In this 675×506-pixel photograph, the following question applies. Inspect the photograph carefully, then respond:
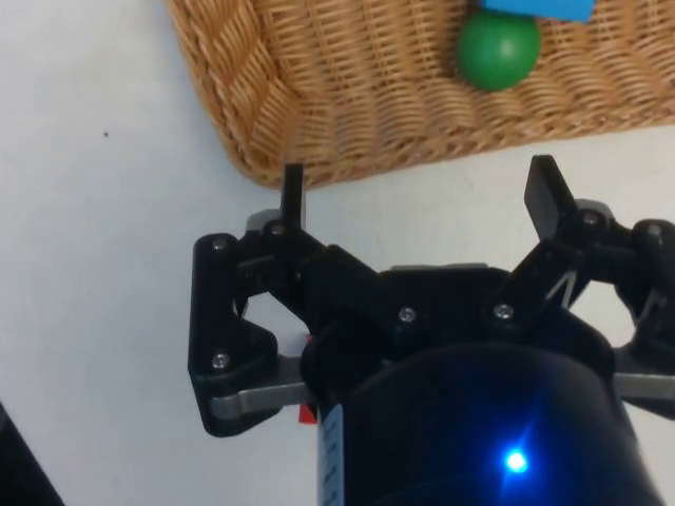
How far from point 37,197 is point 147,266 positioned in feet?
0.273

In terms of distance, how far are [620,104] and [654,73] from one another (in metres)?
0.032

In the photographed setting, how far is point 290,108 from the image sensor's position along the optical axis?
0.374 meters

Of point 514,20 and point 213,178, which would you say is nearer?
point 514,20

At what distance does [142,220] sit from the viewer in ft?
1.436

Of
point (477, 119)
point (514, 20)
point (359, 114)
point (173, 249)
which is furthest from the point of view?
point (173, 249)

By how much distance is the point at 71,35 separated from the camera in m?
0.373

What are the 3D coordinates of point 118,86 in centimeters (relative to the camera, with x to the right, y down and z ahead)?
(-13.3, -10.7, 38.9)

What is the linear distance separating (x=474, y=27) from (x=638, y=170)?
0.522 ft

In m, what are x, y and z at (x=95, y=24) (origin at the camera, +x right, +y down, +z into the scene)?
(-0.139, -0.137, 0.369)

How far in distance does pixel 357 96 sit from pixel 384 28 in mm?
40

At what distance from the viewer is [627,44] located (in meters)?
0.359

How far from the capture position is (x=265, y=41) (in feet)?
1.174

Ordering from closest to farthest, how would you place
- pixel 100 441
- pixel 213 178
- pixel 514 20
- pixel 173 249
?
pixel 514 20 < pixel 213 178 < pixel 173 249 < pixel 100 441

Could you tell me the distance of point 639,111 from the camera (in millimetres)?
334

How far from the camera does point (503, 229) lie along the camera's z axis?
1.431 ft

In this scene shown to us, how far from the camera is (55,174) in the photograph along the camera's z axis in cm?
42.0

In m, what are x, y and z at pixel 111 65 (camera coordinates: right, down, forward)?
(-0.135, -0.117, 0.382)

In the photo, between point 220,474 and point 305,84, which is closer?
point 305,84

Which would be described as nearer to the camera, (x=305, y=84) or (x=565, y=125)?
(x=565, y=125)

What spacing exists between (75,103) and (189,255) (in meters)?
0.122

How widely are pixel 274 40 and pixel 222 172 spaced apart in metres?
0.097

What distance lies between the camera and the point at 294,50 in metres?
0.359
